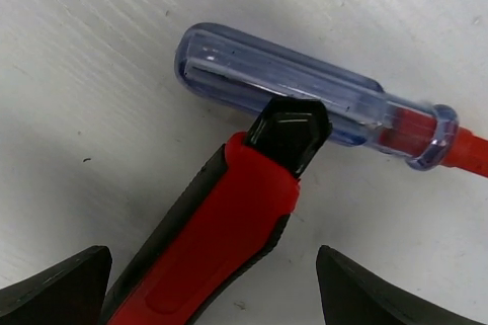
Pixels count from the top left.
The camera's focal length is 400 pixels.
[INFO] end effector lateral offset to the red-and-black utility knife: right: 0.6cm
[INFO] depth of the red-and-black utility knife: 12.1cm
